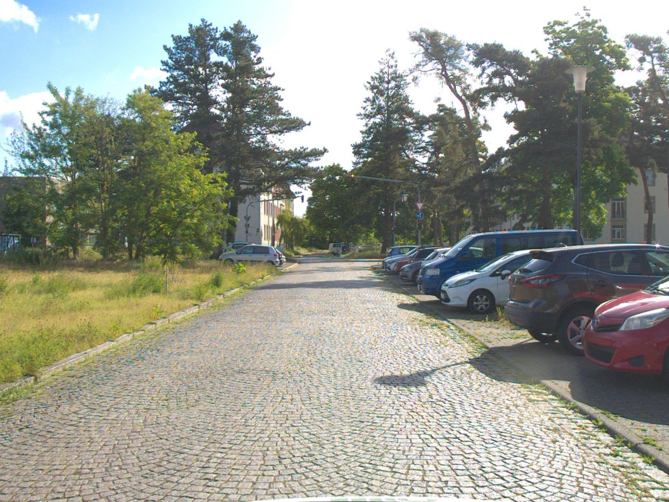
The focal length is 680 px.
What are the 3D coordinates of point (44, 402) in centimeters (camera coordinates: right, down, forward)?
(-294, 146, 692)

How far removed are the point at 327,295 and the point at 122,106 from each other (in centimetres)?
2572

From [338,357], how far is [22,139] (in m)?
36.7

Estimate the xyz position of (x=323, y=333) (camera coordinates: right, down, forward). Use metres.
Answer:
(-0.19, 1.35, 11.63)

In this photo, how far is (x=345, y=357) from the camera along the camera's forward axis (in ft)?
29.9

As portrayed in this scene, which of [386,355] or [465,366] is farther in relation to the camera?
[386,355]

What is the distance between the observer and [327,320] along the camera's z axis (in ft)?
45.8

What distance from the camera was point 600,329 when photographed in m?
8.08

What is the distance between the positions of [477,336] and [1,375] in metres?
7.63

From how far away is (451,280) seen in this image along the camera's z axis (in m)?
16.9

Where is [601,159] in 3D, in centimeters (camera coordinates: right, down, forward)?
(2051, -671, 5146)

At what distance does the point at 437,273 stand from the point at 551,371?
10.2 metres

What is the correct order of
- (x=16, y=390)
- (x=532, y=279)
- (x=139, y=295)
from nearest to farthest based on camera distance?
1. (x=16, y=390)
2. (x=532, y=279)
3. (x=139, y=295)

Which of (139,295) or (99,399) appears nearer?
(99,399)

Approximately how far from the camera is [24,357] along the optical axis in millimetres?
8388

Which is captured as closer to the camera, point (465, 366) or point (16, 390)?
point (16, 390)

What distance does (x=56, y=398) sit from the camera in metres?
6.97

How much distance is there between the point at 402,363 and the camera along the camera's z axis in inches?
347

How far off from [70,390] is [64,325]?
510 centimetres

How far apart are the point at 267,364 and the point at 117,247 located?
33.2 metres

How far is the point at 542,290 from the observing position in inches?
394

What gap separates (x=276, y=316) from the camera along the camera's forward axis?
48.8 feet

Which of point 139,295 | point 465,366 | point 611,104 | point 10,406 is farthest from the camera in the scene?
point 611,104
